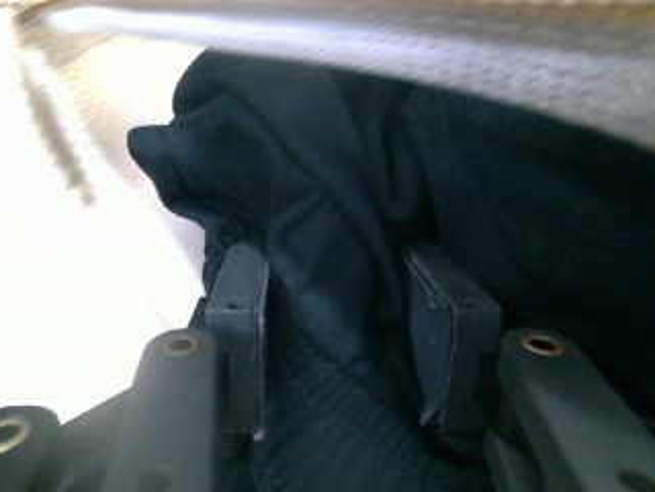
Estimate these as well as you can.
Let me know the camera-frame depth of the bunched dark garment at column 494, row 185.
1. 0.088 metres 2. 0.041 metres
1.

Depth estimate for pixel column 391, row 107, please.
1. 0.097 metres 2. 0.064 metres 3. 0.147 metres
1.

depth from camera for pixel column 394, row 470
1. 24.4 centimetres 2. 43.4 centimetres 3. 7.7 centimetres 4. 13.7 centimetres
3.

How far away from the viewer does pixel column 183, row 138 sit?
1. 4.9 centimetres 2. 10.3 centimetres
2.

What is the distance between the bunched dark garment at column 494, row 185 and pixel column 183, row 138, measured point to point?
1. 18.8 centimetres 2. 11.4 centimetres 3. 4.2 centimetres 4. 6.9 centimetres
4.

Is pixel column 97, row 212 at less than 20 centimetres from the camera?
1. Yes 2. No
1.

